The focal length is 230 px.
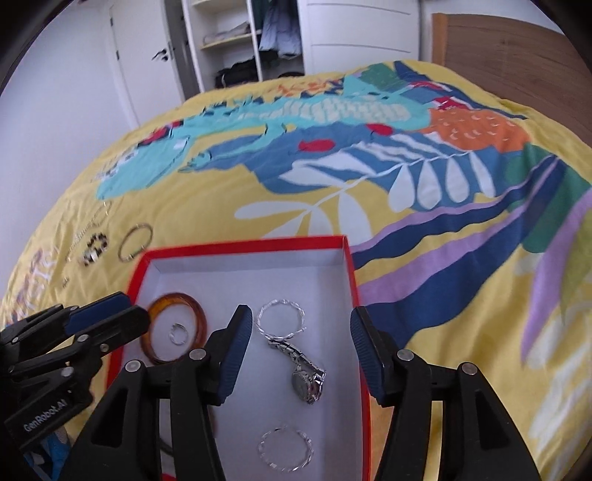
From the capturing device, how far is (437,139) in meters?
0.339

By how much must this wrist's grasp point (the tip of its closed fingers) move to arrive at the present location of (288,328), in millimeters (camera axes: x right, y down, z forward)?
(-11, 24, 47)

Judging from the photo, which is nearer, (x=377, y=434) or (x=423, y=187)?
(x=377, y=434)

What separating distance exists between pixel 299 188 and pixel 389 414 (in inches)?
10.15

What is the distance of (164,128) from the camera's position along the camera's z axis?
598 millimetres

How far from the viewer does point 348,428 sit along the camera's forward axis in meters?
0.120

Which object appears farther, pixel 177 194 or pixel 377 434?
pixel 177 194

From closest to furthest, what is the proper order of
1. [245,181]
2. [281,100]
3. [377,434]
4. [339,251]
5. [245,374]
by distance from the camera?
[377,434], [245,374], [339,251], [245,181], [281,100]

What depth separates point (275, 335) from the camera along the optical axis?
17.3 centimetres

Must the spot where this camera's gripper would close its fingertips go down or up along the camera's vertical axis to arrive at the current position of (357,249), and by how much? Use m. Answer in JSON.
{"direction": "up", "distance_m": 0.040}

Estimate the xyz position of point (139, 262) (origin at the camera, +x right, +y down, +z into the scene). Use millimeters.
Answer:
(-164, 10, 189)

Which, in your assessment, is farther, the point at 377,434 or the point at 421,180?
the point at 421,180

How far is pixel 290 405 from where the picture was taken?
5.44 inches

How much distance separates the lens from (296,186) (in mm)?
281

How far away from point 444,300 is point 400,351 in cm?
12.1

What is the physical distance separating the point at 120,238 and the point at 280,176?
27.3cm

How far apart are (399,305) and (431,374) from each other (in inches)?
4.26

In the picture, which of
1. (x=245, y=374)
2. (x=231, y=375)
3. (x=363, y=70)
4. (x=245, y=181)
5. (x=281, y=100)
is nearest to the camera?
(x=231, y=375)

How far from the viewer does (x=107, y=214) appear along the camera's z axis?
1.055 ft

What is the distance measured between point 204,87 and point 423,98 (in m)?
1.325

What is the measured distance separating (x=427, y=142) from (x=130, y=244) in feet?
1.718

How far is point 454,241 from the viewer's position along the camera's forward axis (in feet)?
0.635

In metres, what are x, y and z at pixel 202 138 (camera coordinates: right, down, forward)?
(-0.235, -0.270, 0.458)

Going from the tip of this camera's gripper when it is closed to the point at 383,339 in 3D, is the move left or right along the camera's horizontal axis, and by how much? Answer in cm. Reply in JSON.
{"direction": "right", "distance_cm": 3.3}

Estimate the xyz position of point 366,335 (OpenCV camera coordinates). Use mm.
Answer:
(28, 35, 90)

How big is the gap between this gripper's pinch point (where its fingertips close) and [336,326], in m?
0.053

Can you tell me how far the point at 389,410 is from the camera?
124 millimetres
